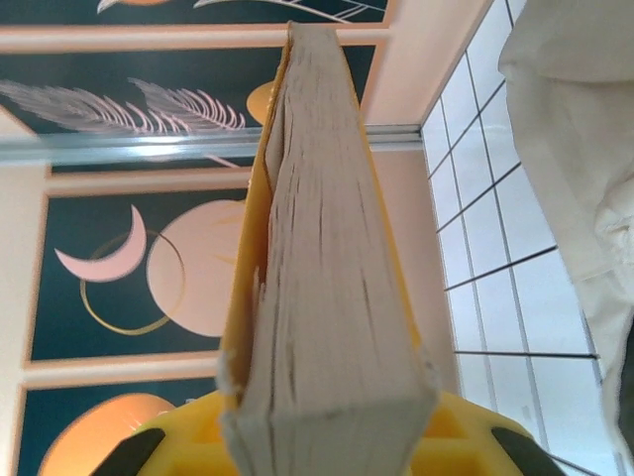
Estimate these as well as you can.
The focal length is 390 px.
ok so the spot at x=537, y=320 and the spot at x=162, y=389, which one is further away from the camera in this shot the spot at x=162, y=389
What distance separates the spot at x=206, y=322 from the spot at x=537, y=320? 20.6 inches
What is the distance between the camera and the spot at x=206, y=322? 27.6 inches
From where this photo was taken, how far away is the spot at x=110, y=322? 27.2 inches
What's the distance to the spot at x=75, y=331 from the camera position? 26.9 inches
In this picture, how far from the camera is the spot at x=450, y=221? 24.4 inches
